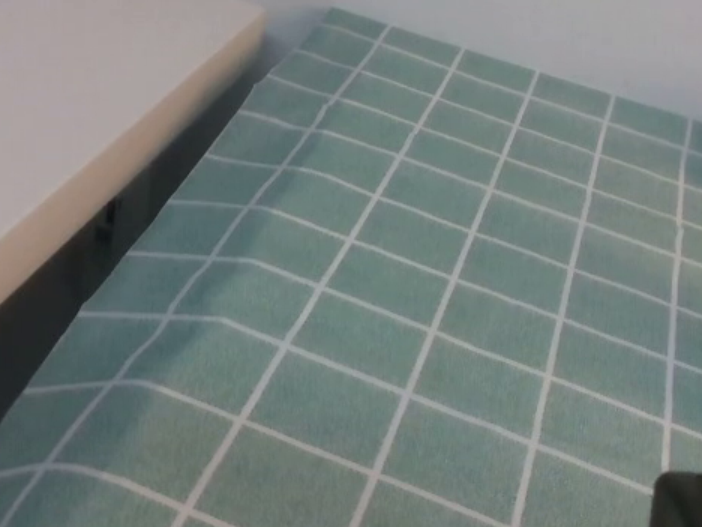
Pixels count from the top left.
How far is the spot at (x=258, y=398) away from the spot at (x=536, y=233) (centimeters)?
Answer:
approx. 18.6 centimeters
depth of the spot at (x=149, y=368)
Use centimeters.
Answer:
approx. 31.9 centimeters
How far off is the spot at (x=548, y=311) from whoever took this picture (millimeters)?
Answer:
approx. 393 millimeters
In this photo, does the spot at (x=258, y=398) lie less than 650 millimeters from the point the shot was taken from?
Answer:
yes
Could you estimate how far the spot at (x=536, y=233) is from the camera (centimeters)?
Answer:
approx. 44.3 centimeters
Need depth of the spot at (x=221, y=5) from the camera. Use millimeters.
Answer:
approx. 582 millimeters
